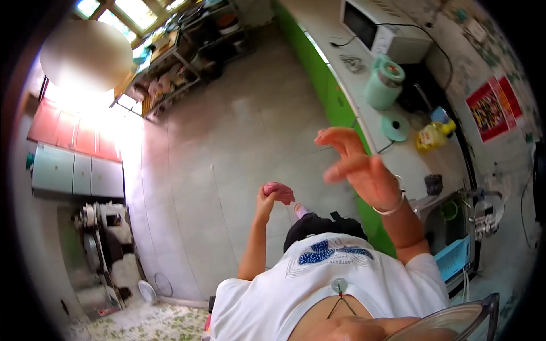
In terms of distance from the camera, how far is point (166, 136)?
186.8cm

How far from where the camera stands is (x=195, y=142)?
5.827ft

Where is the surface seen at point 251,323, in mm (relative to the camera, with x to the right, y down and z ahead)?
(-41, 202, 186)

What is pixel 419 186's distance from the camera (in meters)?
0.594

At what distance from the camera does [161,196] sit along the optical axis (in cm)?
176.0

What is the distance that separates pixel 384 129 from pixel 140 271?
3.154 m

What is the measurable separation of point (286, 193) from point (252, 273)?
286 mm

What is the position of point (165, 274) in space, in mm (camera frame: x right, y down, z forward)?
(-1483, 1210, 1675)

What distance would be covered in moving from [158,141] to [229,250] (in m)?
1.709

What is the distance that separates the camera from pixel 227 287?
31.6 cm

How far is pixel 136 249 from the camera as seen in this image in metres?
1.781

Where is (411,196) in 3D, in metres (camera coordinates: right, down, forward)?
(0.570, 0.065, 0.602)

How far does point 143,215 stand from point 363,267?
256.1 cm

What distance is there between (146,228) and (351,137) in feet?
8.347

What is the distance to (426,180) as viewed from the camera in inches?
22.86

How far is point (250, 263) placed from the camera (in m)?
0.411

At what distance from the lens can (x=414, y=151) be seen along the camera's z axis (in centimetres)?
61.4
